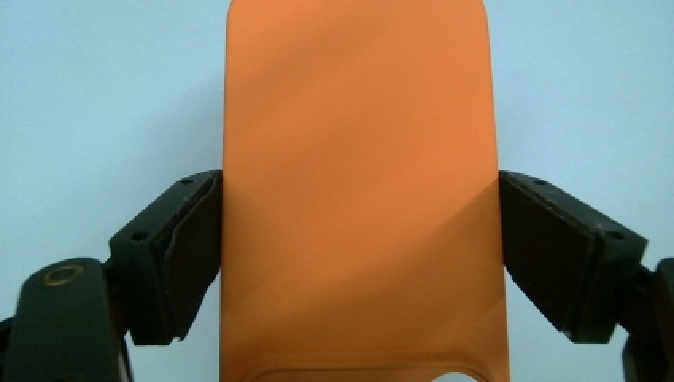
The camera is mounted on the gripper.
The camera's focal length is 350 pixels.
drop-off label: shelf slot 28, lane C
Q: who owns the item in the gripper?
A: Can't tell who owns it from the photo.
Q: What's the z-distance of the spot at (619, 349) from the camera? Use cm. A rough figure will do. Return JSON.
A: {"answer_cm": 18}
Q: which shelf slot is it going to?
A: slot 28
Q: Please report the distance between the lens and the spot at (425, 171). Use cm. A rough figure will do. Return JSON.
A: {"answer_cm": 9}
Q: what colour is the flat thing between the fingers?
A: orange
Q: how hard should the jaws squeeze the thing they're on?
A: lightly, so it doesn't bend
